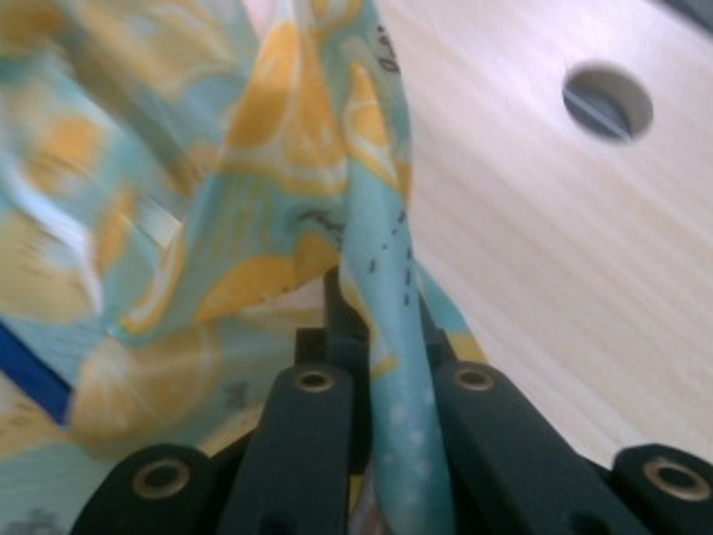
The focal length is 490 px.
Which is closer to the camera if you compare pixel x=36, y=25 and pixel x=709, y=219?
Pixel x=36, y=25.
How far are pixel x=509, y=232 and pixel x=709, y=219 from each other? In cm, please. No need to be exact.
Roughly 11 centimeters.
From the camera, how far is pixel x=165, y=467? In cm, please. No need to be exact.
Roughly 6 centimeters.
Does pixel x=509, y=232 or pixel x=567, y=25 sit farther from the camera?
Pixel x=567, y=25.
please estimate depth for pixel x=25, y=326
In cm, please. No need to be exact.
Roughly 18 centimeters.
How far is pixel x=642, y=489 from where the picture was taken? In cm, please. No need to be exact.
Roughly 6 centimeters.
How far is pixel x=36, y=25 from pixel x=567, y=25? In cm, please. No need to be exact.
Roughly 29 centimeters.
